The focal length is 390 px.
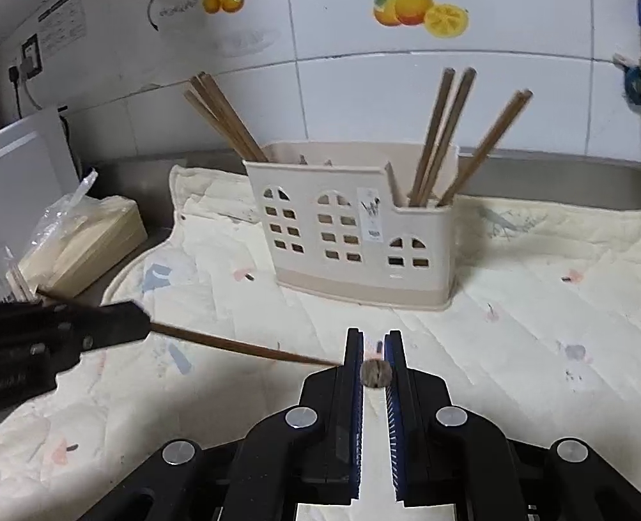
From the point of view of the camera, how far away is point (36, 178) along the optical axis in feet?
1.657

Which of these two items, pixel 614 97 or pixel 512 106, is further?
pixel 614 97

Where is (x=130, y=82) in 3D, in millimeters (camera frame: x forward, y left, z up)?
(533, 314, 276)

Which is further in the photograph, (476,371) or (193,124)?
(193,124)

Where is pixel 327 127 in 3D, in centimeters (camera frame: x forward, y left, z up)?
(45.5, -0.6, 15.9)

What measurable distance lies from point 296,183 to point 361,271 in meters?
0.101

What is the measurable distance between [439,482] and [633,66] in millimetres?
422

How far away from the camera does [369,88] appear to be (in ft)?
1.336

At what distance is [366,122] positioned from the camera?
43.2 cm

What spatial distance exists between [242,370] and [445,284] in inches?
7.82

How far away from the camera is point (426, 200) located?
0.993 ft

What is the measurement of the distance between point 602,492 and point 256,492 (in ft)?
0.201

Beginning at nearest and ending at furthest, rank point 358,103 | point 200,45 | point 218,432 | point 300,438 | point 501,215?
1. point 300,438
2. point 218,432
3. point 501,215
4. point 358,103
5. point 200,45

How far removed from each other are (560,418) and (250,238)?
408 mm

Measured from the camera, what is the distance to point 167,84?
50.9cm

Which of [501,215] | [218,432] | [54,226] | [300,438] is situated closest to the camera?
[300,438]

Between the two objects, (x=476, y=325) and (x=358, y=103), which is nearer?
(x=476, y=325)

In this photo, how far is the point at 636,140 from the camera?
307mm

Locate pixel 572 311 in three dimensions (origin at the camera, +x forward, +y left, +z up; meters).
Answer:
(0.315, -0.236, -0.051)

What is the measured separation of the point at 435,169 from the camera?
268mm

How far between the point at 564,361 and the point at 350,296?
211mm

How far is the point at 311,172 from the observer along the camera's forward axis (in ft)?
1.066

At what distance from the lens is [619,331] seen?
279 mm
